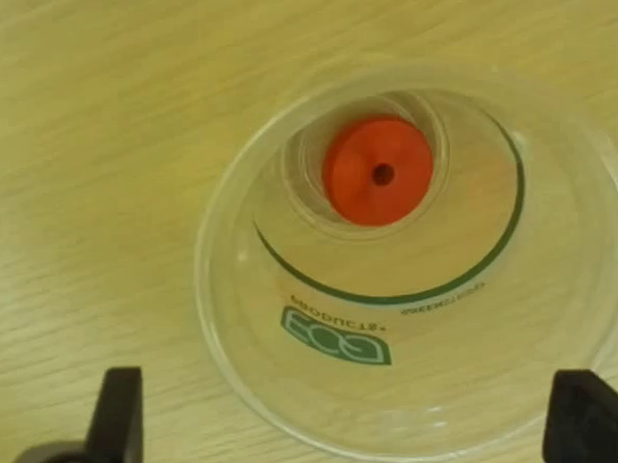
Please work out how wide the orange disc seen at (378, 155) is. I'd put it at 35 mm.
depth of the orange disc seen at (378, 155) Looks like 240 mm.
